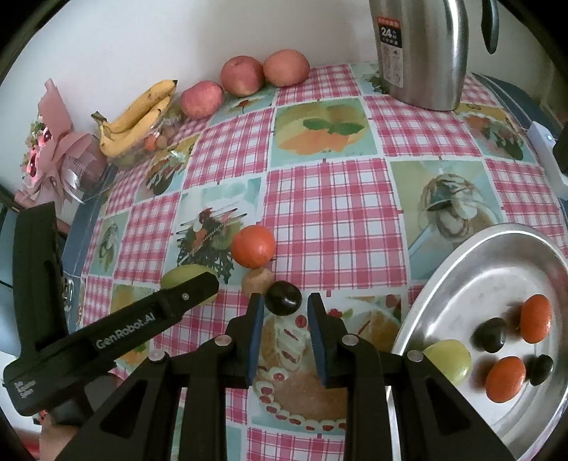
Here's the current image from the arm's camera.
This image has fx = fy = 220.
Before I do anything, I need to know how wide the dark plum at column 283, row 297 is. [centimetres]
2.6 centimetres
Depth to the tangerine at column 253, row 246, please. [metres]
0.163 metres
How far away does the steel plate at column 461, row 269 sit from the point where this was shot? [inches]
4.4 inches
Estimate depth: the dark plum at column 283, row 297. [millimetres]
151 millimetres
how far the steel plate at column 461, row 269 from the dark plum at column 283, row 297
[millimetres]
130 millimetres
